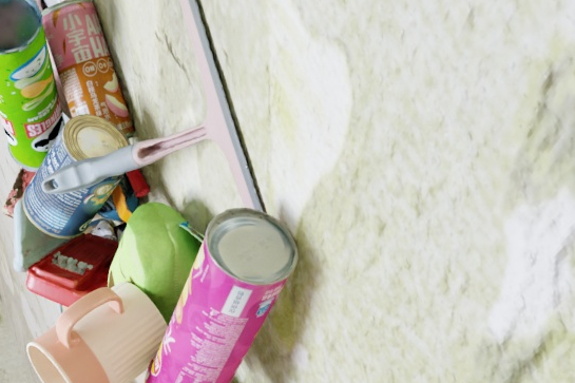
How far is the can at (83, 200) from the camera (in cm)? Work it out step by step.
Edge pixels: (109, 122), (44, 233)
True size ≈ 12.8 cm
Size in pixels = √((109 − 44)² + (233 − 122)²) = 129 px
Focal length ≈ 970 px
Depth = focal length × true size ÷ size in pixels = 970 × 12.8 ÷ 129 = 96.2 cm
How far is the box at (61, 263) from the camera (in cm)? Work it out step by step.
Edge pixels: (14, 213), (115, 253)
True size ≈ 12.2 cm
Size in pixels = √((115 − 14)² + (253 − 213)²) = 109 px
Depth = focal length × true size ÷ size in pixels = 970 × 12.2 ÷ 109 = 108.6 cm
